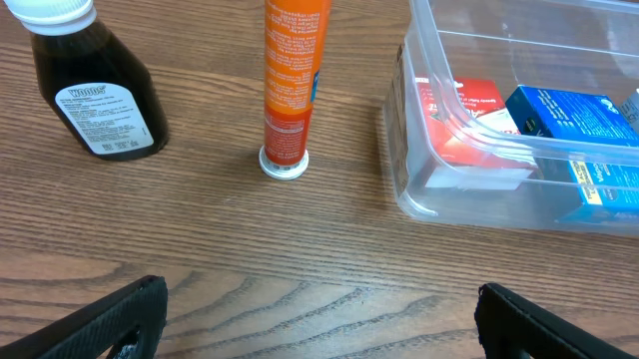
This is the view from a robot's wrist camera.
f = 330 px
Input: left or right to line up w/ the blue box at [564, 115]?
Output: right
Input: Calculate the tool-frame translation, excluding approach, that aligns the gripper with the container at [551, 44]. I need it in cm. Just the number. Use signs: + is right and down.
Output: 17.4, -5.8
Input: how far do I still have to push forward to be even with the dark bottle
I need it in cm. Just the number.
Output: 9.1
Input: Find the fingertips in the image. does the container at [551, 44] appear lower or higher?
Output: higher
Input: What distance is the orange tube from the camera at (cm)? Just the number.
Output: 12.6
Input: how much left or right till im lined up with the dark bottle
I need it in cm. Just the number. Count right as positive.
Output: -11.0
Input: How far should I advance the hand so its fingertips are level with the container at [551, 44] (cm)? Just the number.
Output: 19.2
